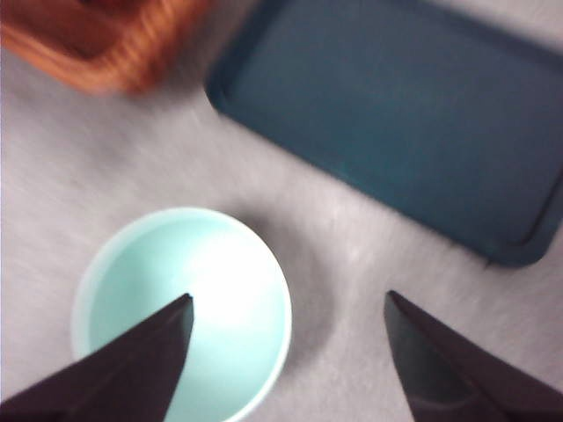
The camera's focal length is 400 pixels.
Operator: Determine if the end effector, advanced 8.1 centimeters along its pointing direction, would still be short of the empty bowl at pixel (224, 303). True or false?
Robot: True
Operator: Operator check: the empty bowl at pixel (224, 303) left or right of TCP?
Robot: left
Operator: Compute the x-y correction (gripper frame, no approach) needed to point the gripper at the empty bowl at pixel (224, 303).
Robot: 4.4 centimeters to the left, 8.6 centimeters down
